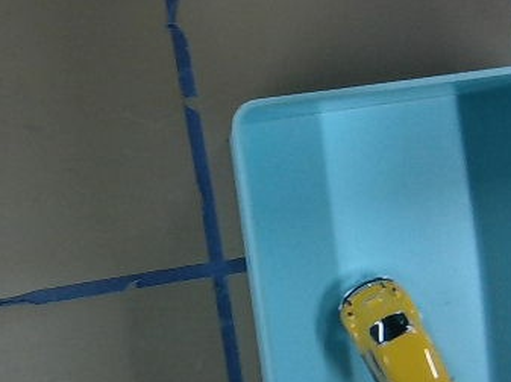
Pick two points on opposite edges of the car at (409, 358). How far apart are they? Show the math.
Actual size: about 4.4 cm
Edge pixels: (374, 378), (434, 346)
Size in the image = sqrt((434 - 374)^2 + (378 - 346)^2) = 68 px
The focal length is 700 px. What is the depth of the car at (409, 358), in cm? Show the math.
Distance = focal length * actual size / size in the image = 700 * 4.4 / 68 = 45.3 cm
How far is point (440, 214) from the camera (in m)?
0.488
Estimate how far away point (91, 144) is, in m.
0.471
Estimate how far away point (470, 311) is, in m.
0.495
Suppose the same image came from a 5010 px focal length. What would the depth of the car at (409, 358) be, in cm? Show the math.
Distance = focal length * actual size / size in the image = 5010 * 4.4 / 68 = 324.2 cm
